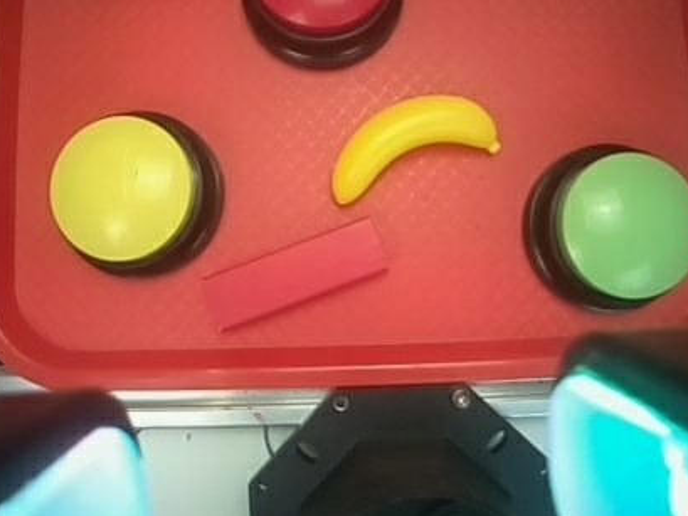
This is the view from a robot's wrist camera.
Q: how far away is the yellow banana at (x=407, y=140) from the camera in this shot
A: 10.7 in.
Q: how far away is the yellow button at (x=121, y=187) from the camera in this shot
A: 10.0 in.
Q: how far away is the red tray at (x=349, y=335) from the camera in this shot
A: 11.3 in.
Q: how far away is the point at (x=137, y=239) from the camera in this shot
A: 10.1 in.
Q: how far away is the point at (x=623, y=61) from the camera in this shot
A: 11.5 in.
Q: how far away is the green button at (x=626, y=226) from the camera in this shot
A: 10.0 in.
